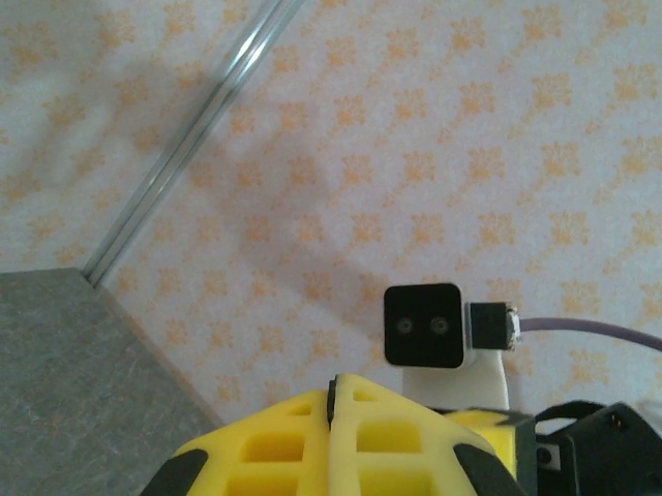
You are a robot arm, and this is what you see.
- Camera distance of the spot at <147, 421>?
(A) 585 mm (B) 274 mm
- A
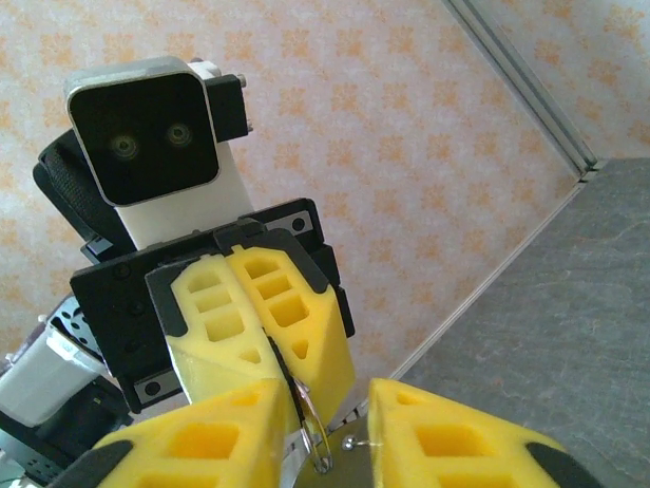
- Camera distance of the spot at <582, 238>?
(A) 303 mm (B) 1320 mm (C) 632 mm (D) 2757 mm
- C
